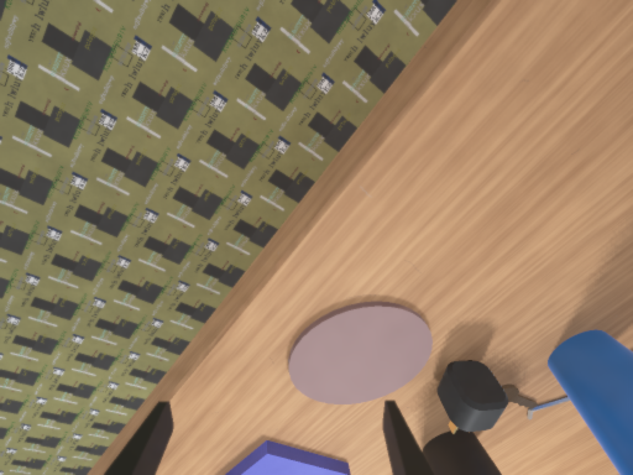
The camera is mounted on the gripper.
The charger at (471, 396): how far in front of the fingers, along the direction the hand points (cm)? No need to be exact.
Around 7 cm to go.
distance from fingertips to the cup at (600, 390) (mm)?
About 211 mm.
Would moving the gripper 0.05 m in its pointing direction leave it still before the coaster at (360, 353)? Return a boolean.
true
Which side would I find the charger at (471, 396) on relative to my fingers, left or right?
That's right.
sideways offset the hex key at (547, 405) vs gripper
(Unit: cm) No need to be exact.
Looks like 20 cm to the right.
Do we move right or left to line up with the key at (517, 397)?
Confirmed: right.
